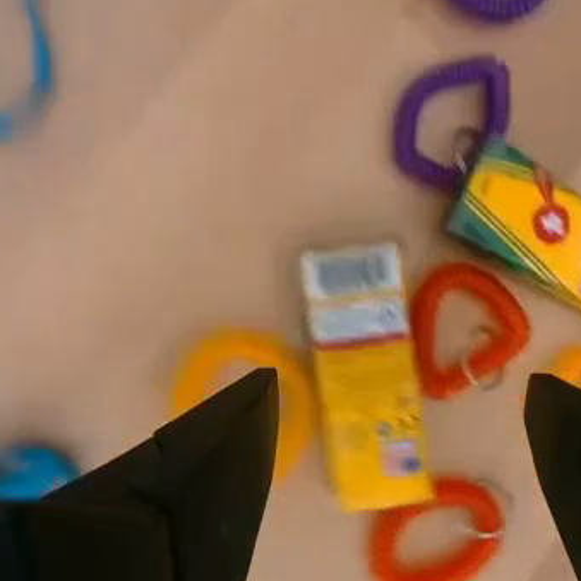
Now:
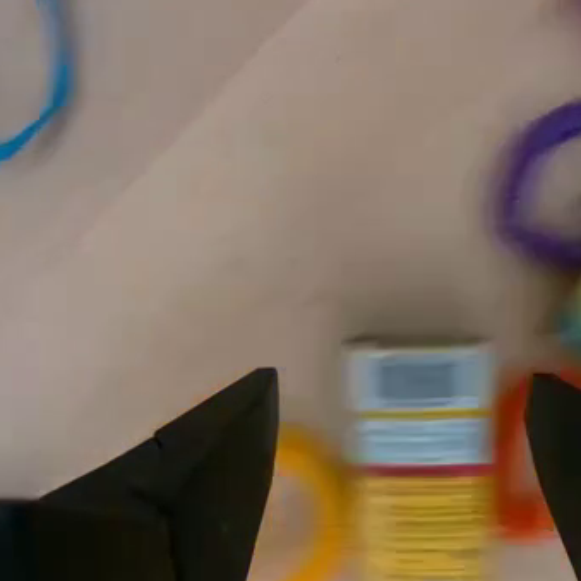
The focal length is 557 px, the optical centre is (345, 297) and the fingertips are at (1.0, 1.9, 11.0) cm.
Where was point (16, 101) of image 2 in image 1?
[7, 86]
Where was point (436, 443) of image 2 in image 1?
[366, 319]
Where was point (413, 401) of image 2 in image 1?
[345, 289]
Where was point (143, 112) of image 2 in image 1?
[113, 92]
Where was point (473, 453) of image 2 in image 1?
[395, 324]
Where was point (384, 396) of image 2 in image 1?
[324, 288]
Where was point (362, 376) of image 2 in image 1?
[306, 275]
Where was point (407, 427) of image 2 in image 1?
[343, 309]
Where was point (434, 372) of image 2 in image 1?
[358, 267]
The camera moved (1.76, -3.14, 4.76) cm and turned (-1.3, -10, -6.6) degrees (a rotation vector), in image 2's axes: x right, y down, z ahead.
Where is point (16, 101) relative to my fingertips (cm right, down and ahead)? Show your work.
In image 1: (7, 86)
Lens distortion: small
With the camera's turn undone = (7, 86) rotated by (1.3, 10, 6.6) degrees = (150, 59)
Disparity in x = 150 − 16 = 134 px
Pixels from centre = 150 − 345 = -195 px
Depth = (focal length × move right − pixels from centre × move ahead) / disparity = (557 × 1.76 − (-195) × 4.76) / 134 = (980.32 − (-928.2)) / 134 = 1908.52 / 134 = 14.2 cm
Right of the camera ≈ -8.5 cm
Down from the camera ≈ -5.1 cm
From the fingertips = (right, down, depth) − fingertips = (-8.5, -5.1, 14.2) − (1.0, 1.9, 11.0) = (-9.5, -7.0, 3.2) cm
Would closing now pinch that exact spot? no
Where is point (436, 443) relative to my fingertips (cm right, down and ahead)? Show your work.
In image 1: (366, 319)
Lens distortion: small
With the camera's turn undone = (366, 319) rotated by (1.3, 10, 6.6) degrees = (463, 315)
Disparity in y = 315 − 443 = -128 px
Pixels from centre = 315 − 297 = 18 px
Depth = (focal length × move down − pixels from centre × move ahead) / disparity = (557 × (-3.14) − 18 × 4.76) / (-128) = (-1748.98 − 85.68) / (-128) = -1834.66 / (-128) = 14.3 cm
Right of the camera = (x − centre x) × depth / focal length = (436 − 345) × 14.3 / 557 = 2.3 cm
Down from the camera = (y − centre y) × depth / focal length = (443 − 297) × 14.3 / 557 = 3.7 cm
From the fingertips = (right, down, depth) − fingertips = (2.3, 3.7, 14.3) − (1.0, 1.9, 11.0) = (1.3, 1.8, 3.3) cm
Would closing now pinch that exact spot? no
